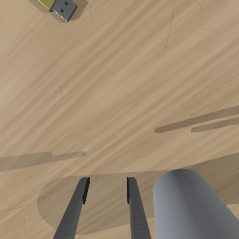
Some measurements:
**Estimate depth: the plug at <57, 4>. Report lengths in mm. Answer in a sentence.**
From the lens, the plug at <57, 4> is about 117 mm away.

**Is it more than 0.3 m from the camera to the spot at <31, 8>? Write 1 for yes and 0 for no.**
0

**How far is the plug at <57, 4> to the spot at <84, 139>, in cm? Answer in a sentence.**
The segment joining the plug at <57, 4> and the spot at <84, 139> has a length of 10.3 cm.

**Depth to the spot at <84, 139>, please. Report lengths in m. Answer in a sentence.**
Relative to the camera, the spot at <84, 139> sits at a depth of 0.161 m.

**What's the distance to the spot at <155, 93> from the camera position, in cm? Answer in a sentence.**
The depth of the spot at <155, 93> is 14.5 cm.

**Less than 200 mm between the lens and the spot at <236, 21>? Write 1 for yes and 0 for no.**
1

